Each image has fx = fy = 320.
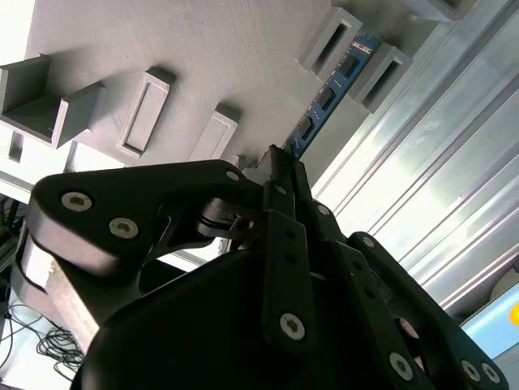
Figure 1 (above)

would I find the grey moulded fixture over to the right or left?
left
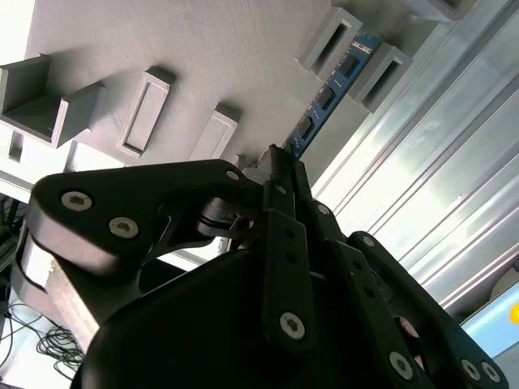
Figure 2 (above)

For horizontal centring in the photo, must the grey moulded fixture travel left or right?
right
